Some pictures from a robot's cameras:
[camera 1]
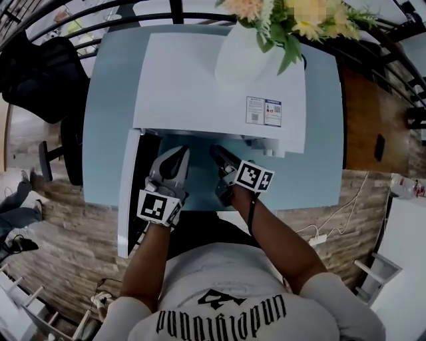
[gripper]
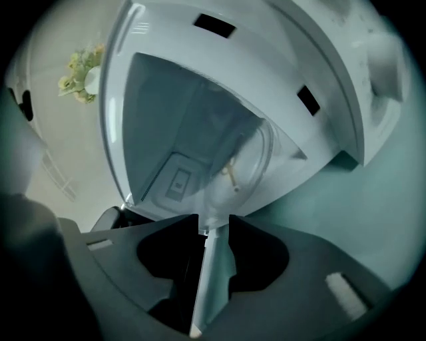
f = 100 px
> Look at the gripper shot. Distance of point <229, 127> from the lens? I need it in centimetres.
31.2 centimetres
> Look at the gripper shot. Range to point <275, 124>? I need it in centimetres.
6.7 centimetres
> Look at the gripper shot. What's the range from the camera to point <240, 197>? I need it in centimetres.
16.4 centimetres
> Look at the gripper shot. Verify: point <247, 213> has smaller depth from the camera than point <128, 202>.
yes
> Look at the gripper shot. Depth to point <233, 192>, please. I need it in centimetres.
18.0 centimetres
